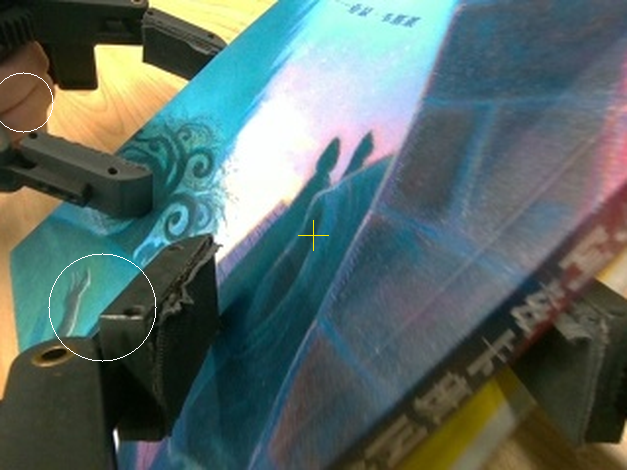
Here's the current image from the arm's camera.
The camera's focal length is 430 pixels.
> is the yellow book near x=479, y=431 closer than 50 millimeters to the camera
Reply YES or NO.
NO
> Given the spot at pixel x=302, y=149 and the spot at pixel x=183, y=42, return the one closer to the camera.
spot at pixel x=302, y=149
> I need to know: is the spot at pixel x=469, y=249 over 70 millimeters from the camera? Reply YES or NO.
YES
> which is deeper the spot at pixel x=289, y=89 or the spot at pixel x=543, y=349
spot at pixel x=289, y=89
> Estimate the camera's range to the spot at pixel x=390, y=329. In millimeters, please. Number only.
73
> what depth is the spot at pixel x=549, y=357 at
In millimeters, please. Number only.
73
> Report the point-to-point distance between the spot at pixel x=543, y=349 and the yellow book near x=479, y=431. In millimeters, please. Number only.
46
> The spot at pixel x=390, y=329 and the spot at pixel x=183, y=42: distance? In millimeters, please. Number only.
164
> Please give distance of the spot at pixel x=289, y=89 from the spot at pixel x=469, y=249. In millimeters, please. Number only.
91
